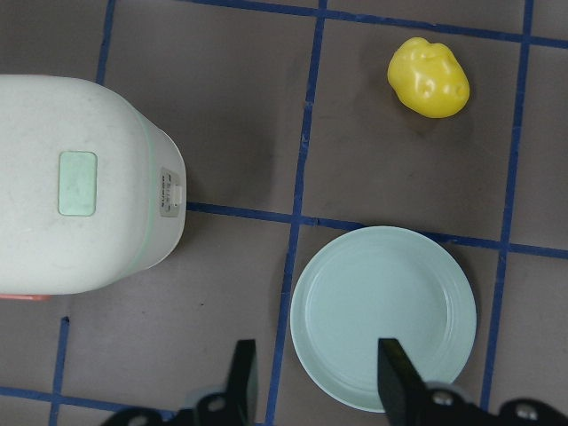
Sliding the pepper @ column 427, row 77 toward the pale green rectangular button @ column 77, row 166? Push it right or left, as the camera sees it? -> Left
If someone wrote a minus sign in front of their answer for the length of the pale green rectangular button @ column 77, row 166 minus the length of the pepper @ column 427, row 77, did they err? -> No
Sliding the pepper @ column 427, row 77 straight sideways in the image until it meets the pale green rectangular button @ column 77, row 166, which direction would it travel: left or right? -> Left
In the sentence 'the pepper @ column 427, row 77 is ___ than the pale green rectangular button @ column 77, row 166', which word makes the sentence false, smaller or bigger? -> Smaller
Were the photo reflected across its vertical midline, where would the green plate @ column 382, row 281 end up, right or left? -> Left
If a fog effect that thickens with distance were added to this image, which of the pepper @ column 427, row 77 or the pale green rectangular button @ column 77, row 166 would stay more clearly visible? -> The pale green rectangular button
